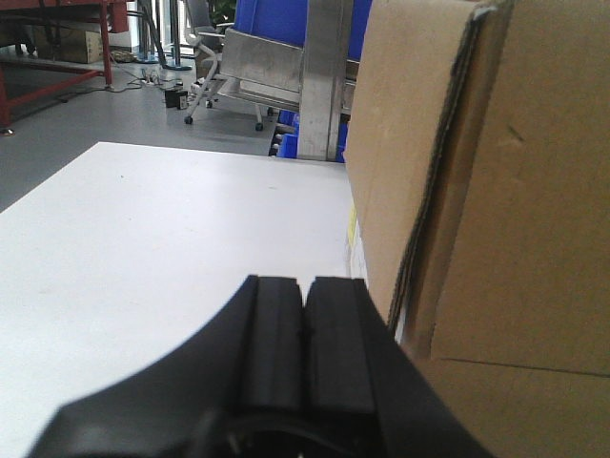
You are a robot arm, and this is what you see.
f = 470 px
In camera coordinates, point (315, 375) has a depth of eighty-two millimetres.
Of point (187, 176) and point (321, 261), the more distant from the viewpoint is point (187, 176).
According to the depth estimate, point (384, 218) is two hundred thirty millimetres from the camera.
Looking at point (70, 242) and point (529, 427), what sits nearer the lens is point (529, 427).
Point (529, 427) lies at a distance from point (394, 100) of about one hundred fifty-nine millimetres.
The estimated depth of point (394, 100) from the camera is two hundred thirty-seven millimetres.
